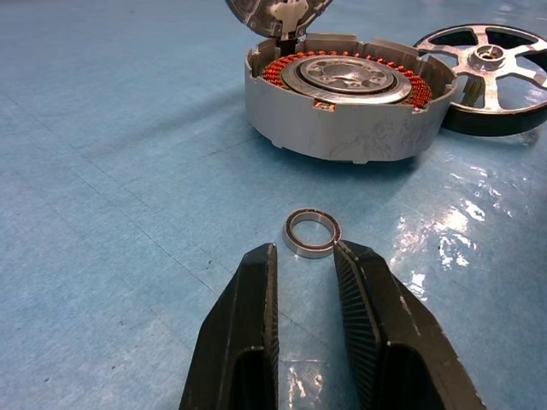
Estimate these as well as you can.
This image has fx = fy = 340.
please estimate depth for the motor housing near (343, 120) ~4.9 in.
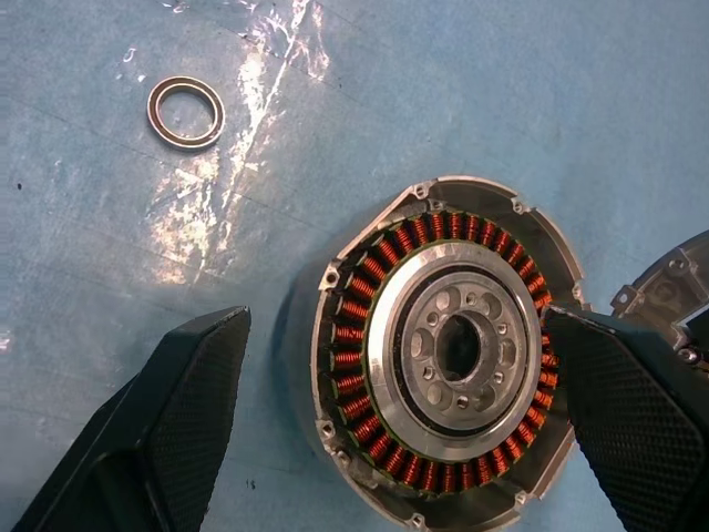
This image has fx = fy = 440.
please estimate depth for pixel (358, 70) ~6.4 in.
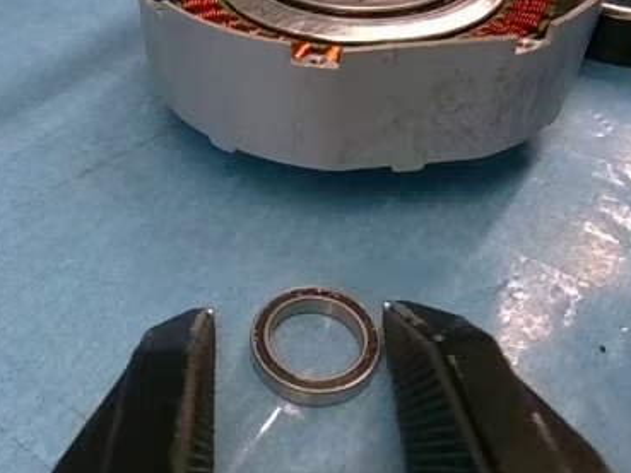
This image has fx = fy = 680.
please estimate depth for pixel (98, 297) ~4.6 in.
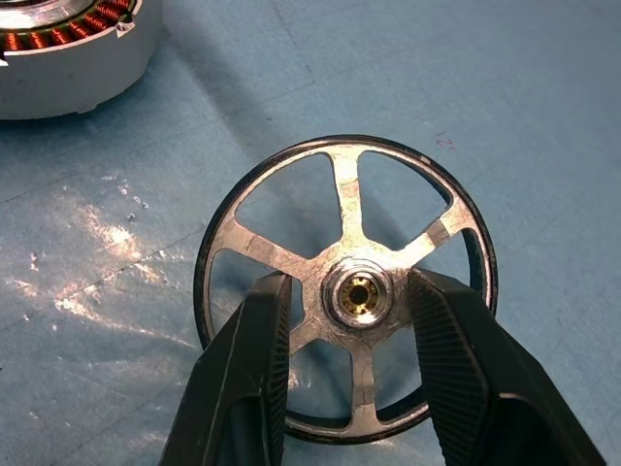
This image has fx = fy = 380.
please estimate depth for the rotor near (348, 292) ~3.8 in.
